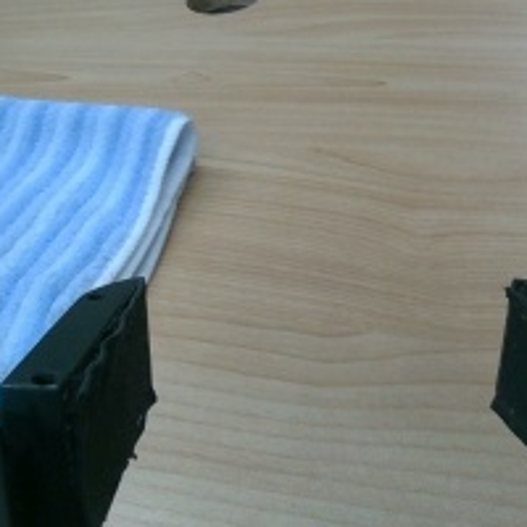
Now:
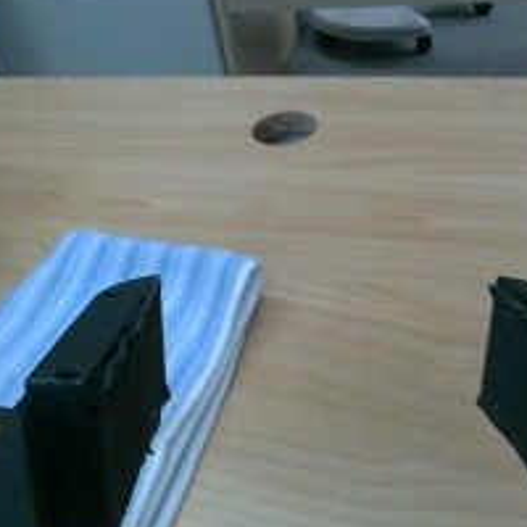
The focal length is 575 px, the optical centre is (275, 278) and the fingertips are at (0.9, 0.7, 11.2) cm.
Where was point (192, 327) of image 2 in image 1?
[112, 196]
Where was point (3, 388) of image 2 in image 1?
out of view
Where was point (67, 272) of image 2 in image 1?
out of view
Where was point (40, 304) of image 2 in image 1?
out of view
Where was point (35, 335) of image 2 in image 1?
out of view
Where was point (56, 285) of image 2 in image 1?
out of view
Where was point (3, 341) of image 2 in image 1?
out of view
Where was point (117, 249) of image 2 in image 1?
[19, 112]
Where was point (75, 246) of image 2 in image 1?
out of view
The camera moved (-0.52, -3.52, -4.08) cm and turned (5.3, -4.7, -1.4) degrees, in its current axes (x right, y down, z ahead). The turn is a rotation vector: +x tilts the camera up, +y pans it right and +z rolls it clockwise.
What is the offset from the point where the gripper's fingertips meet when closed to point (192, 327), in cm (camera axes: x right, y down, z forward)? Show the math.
Same point in image 1: (112, 196)
Lens distortion: small
Corrected for the turn = (112, 196) rotated by (-5.3, 4.7, 1.4) degrees = (164, 248)
Parallax in y = 248 − 327 = -79 px
Pixels from centre = 248 − 278 = -30 px
Depth = (focal length × move down − pixels from centre × move ahead) / parallax = (575 × (-3.52) − (-30) × (-4.08)) / (-79) = (-2024 − 122.4) / (-79) = -2146.4 / (-79) = 27.2 cm
Right of the camera = (x − centre x) × depth / focal length = (192 − 275) × 27.2 / 575 = -3.9 cm
Down from the camera = (y − centre y) × depth / focal length = (327 − 278) × 27.2 / 575 = 2.3 cm
From the fingertips = (right, down, depth) − fingertips = (-3.9, 2.3, 27.2) − (0.9, 0.7, 11.2) = (-4.8, 1.6, 16.0) cm
Would closing now pinch that exact spot? no
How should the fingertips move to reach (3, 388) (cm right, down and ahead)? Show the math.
Same point in image 1: out of view, so can't triangulate
Depth ≈ 25.3 cm
Right of the camera = (x − centre x) × depth / focal length = (3 − 275) × 25.3 / 575 = -12.0 cm
Down from the camera = (y − centre y) × depth / focal length = (388 − 278) × 25.3 / 575 = 4.8 cm
From the fingertips = (right, down, depth) − fingertips = (-12.0, 4.8, 25.3) − (0.9, 0.7, 11.2) = (-12.9, 4.1, 14.1) cm
Would closing now pinch that exact spot? no
